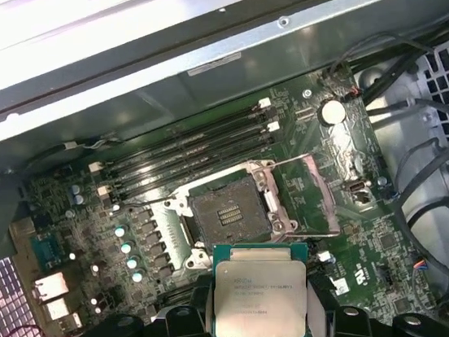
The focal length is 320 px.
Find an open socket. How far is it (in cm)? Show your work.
Location: (229, 212)
Edges: (187, 229), (278, 194)
Span in the image = sqrt((278 - 187)^2 + (229 - 194)^2) = 97 px
Real span: about 8.5 cm
Distance from the camera = focal length * real span / span in the image = 320 * 8.5 / 97 = 28.0 cm
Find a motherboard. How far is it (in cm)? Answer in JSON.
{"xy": [364, 241], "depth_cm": 28.4}
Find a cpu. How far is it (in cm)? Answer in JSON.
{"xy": [259, 299], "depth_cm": 15.1}
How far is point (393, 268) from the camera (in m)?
0.28
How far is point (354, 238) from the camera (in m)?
0.28
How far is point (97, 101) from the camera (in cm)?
12.9
